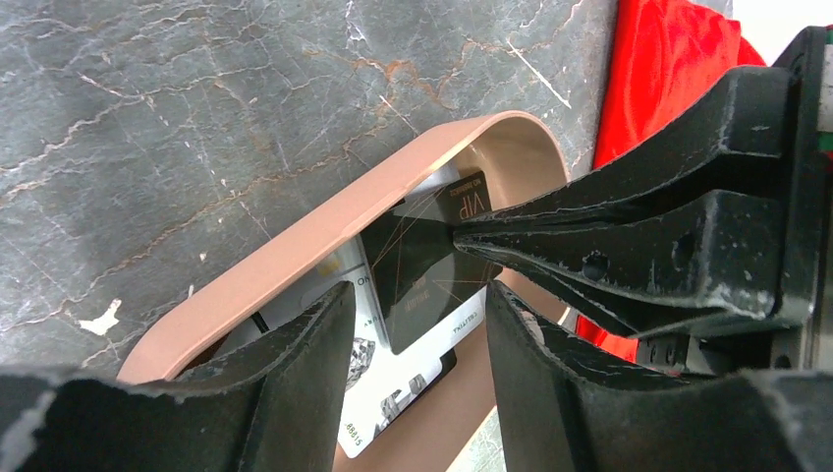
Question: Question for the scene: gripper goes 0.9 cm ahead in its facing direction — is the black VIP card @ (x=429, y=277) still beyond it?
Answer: yes

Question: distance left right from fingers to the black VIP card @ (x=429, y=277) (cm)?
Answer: Close to 0.5 cm to the right.

